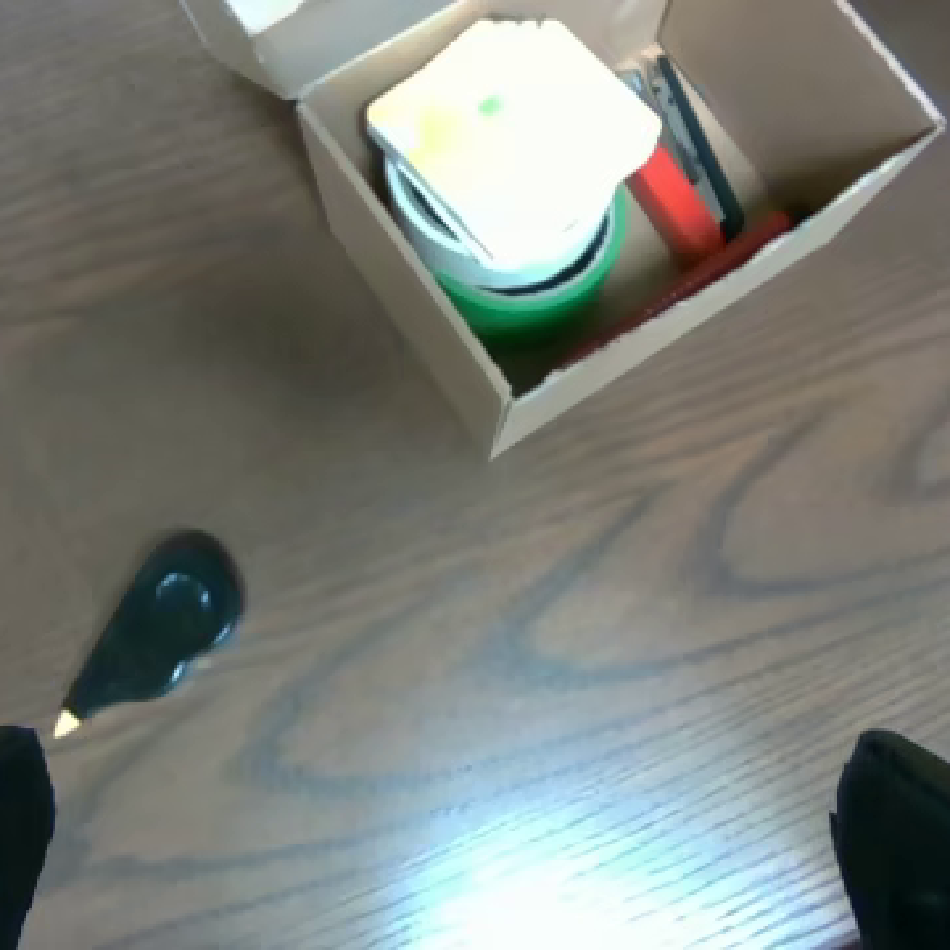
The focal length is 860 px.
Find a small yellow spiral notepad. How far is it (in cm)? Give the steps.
Location: (515, 127)
Edge pixels: (447, 48), (592, 216)
Apparent span = √((592 - 447)² + (216 - 48)²) = 222 px
Real span ≈ 8.3 cm
Distance from the camera = focal length × real span / apparent span = 860 × 8.3 / 222 = 32.2 cm
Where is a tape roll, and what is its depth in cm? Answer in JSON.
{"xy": [444, 254], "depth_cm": 31.3}
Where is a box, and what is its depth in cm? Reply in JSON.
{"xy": [819, 120], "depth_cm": 34.0}
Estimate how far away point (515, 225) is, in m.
0.30
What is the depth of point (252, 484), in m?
0.38
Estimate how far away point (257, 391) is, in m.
0.39
